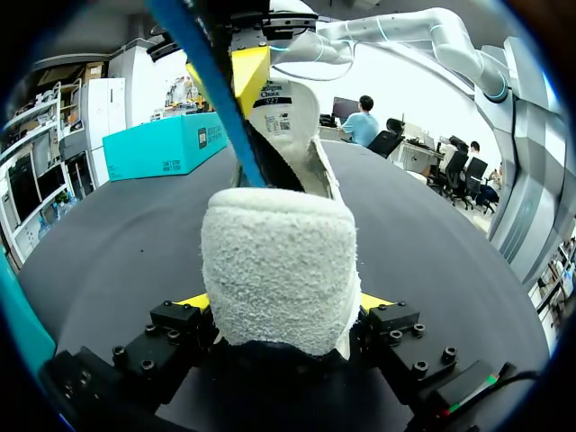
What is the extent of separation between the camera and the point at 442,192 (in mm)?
2588

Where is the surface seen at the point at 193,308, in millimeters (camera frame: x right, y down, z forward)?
(-39, 37, 68)

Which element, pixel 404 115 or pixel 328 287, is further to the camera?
pixel 404 115

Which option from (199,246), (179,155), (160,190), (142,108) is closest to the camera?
(199,246)

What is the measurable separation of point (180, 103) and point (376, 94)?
3.412m

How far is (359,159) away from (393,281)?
53.7 cm

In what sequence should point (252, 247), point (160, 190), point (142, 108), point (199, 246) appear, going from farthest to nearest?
point (142, 108), point (160, 190), point (199, 246), point (252, 247)

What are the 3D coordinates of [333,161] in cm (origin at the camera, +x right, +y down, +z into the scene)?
(14.1, -17.7, 53.6)

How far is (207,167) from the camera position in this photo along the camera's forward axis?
0.431 meters

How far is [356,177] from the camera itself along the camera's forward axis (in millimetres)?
422

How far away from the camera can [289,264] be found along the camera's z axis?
4.9 centimetres

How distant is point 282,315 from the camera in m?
0.053

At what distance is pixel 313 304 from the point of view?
0.171 ft

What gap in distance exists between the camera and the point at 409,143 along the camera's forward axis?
2416 mm

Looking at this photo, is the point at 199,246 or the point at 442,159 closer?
the point at 199,246

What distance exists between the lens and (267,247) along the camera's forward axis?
0.049 m

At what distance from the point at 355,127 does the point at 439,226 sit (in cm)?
216.4

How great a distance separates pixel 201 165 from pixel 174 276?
0.379m

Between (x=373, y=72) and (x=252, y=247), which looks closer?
(x=252, y=247)

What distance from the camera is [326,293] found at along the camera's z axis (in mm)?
52

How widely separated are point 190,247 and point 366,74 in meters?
3.600

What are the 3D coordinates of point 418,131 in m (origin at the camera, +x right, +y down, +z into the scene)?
(2.549, -1.709, 2.698)

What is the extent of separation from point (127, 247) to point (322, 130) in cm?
268.5
